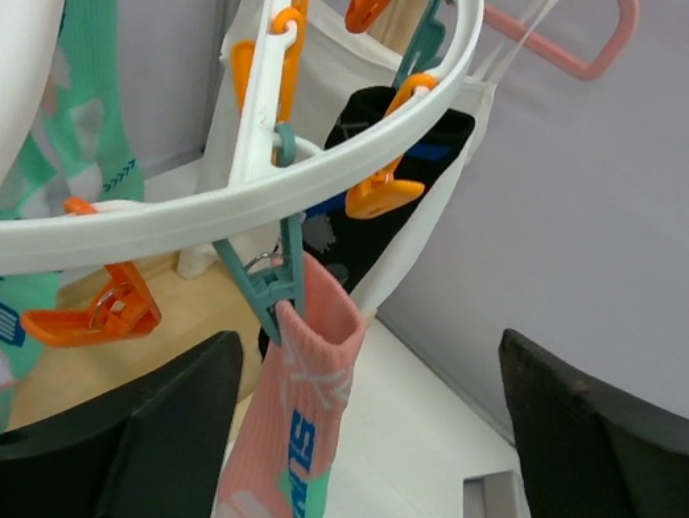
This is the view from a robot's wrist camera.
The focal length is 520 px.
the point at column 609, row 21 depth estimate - 14.8 inches
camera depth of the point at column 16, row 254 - 5.0 inches
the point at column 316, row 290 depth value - 7.0 inches
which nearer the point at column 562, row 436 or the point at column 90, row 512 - The point at column 90, row 512
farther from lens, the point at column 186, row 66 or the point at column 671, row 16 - The point at column 186, row 66
